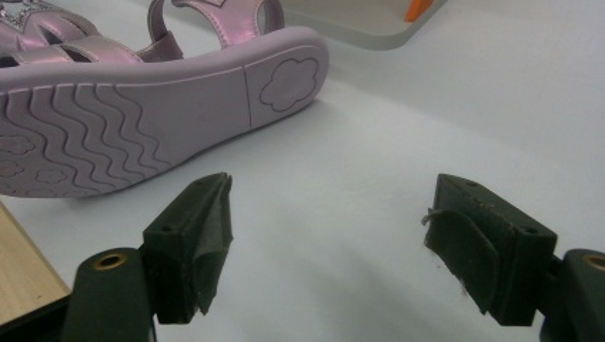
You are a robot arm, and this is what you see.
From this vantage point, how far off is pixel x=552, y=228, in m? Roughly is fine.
Around 0.14 m
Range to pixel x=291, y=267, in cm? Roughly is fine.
Around 14 cm
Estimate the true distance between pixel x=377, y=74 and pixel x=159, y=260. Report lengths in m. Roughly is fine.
Around 0.20 m
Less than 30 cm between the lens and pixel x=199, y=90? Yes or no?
Yes
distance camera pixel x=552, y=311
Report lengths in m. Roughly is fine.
Around 0.06 m
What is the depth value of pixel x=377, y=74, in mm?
Around 221 mm
